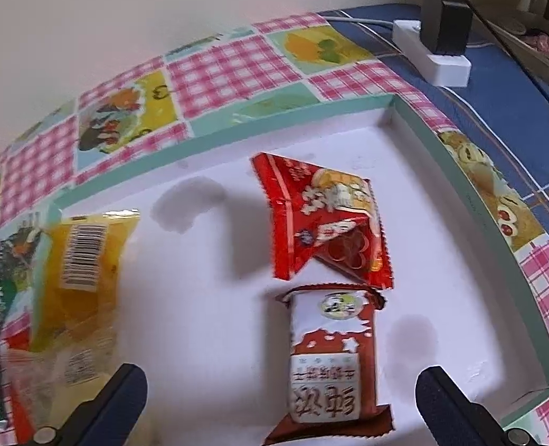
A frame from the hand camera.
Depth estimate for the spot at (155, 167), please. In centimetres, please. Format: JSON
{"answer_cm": 23.6}
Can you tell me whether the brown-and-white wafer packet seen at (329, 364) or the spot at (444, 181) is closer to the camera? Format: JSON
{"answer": "brown-and-white wafer packet seen at (329, 364)"}
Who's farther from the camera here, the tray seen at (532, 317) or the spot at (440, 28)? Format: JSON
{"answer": "spot at (440, 28)"}
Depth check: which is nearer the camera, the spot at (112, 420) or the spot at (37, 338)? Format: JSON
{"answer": "spot at (112, 420)"}
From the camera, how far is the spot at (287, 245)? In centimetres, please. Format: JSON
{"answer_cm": 15.2}
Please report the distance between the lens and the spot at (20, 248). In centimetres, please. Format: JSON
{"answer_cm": 24.8}
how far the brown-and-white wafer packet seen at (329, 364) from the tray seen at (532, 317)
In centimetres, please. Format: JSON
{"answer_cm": 11.8}
